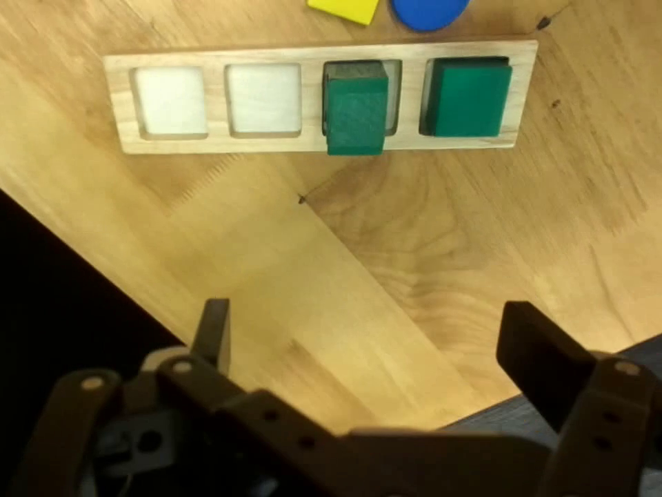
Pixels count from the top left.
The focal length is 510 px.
(1) Which object, the green block or the slotted wooden tray, has more distance to the camera?
Solution: the slotted wooden tray
(2) How long is the green block physically? Measure in cm. Round it.
Solution: around 4 cm
(3) How far away from the viewer does the counter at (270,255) sit? Measure in cm. Round it.
Solution: around 33 cm
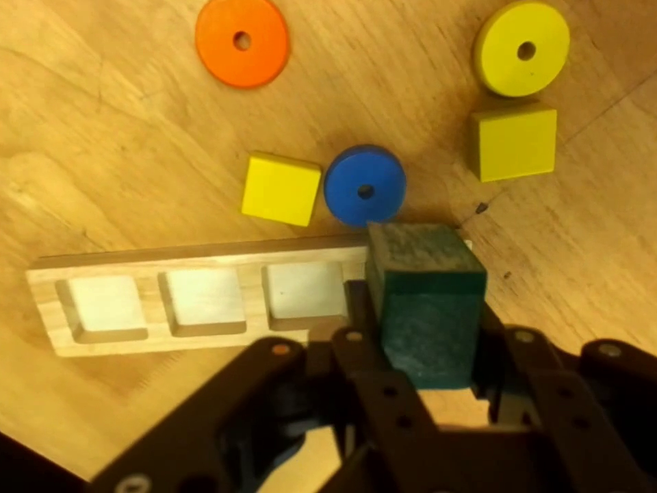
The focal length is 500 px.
(4) Which object, the yellow block at (282,190) or the green block at (432,333), has more distance to the camera?
Solution: the yellow block
(5) How far away from the viewer does the blue disc at (365,185) sit? Measure in cm. Round it.
Solution: around 23 cm
